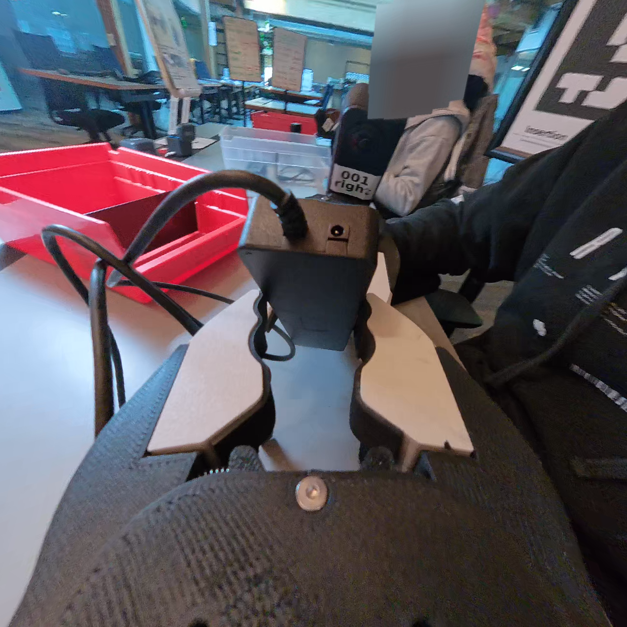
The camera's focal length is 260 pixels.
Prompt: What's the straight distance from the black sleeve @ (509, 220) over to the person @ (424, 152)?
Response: 0.673 meters

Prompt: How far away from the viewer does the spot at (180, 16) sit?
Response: 4.889 meters

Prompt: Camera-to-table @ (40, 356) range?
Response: 0.245 meters

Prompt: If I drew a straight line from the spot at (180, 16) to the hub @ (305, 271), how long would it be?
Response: 7.703 meters

